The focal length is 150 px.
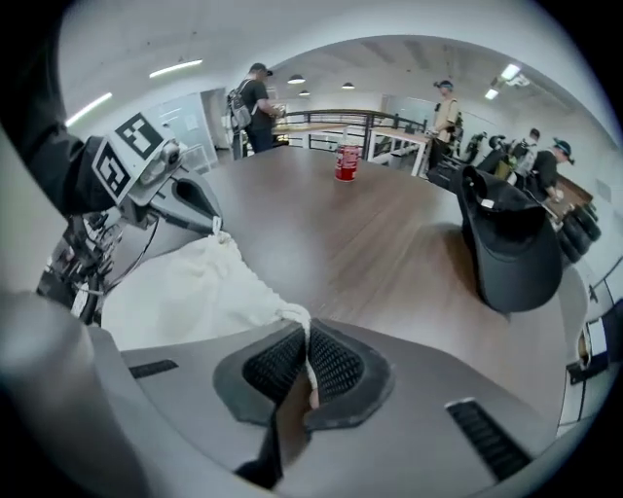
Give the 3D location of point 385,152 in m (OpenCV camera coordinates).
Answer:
(1.720, -2.140, 2.795)

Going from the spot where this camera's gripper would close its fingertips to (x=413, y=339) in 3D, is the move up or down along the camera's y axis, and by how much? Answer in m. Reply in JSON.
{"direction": "down", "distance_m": 0.037}

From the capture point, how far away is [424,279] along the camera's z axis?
0.150m

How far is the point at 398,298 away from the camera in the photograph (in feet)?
0.456

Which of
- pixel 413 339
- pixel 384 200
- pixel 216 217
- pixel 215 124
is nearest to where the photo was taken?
pixel 413 339

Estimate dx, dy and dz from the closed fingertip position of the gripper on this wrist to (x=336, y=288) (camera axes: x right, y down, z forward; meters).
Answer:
(0.035, -0.007, 0.046)

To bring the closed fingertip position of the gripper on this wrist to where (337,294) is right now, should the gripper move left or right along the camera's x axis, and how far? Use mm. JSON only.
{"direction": "right", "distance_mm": 35}

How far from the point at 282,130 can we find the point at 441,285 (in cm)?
220.1

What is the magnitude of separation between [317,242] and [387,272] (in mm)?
98

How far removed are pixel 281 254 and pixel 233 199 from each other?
21.6 centimetres

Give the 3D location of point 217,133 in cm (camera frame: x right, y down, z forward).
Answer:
(-347.3, -419.9, 413.0)

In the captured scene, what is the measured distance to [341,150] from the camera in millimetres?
283

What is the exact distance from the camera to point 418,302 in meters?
0.133

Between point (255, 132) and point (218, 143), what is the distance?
5141 mm

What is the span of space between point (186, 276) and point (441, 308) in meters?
0.301

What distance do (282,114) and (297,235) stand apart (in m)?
1.936

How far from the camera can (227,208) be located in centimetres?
27.9

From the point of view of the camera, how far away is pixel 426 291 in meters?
0.140

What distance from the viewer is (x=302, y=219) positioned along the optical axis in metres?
0.238

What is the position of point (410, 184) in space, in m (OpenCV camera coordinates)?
(0.264, -0.163, 0.328)

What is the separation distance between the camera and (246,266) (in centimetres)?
17.4

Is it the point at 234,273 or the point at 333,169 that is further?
the point at 333,169

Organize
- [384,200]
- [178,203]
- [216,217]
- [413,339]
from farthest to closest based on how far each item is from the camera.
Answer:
[384,200]
[216,217]
[178,203]
[413,339]

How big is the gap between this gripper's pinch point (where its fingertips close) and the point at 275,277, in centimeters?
7.0

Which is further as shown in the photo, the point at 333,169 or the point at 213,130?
the point at 213,130

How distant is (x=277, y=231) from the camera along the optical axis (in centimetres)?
21.9

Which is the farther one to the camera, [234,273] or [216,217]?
[216,217]
